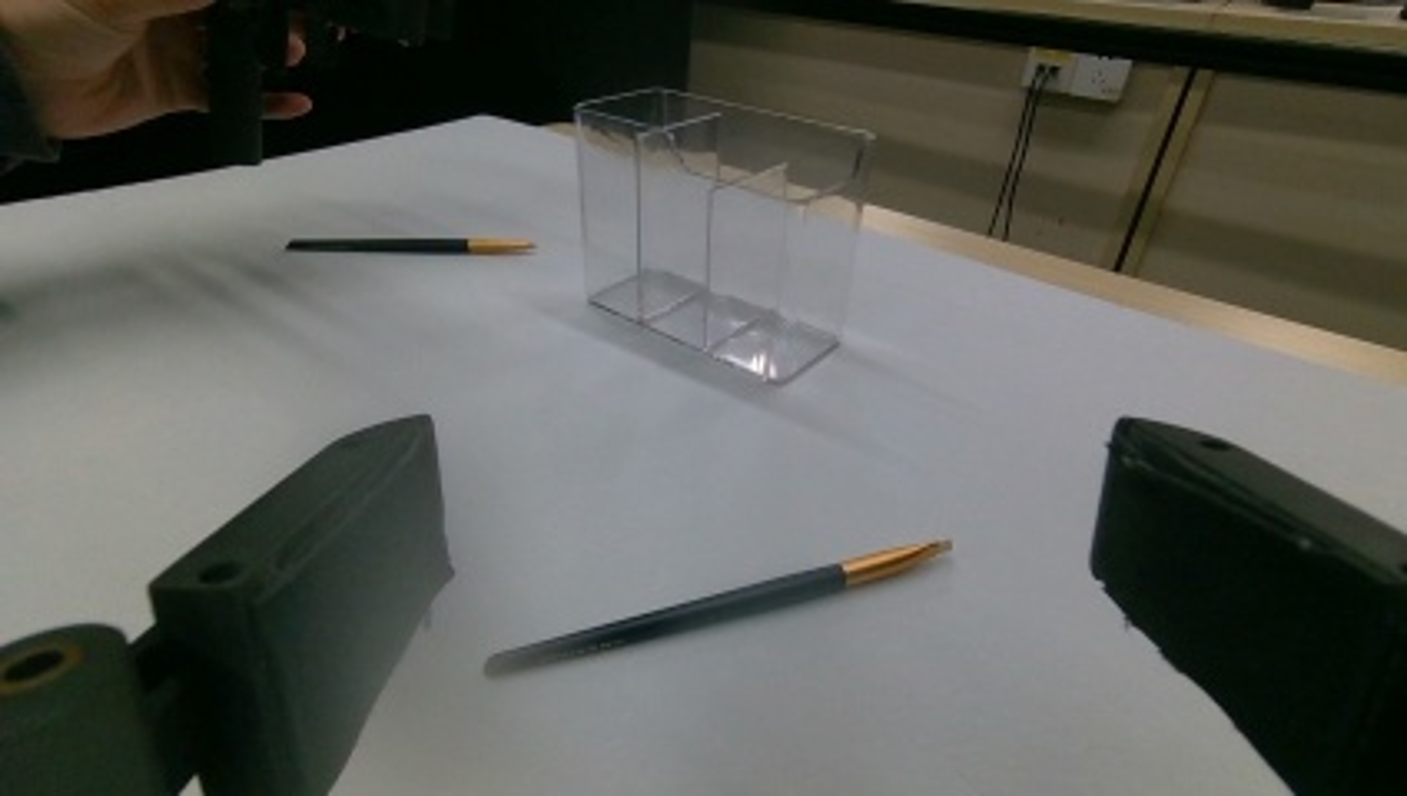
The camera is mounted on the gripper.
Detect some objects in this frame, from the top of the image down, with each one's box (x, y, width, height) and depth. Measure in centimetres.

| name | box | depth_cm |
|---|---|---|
| white power outlet | [1022, 50, 110, 53] | 127.1 |
| clear plastic organizer | [574, 90, 302, 291] | 30.1 |

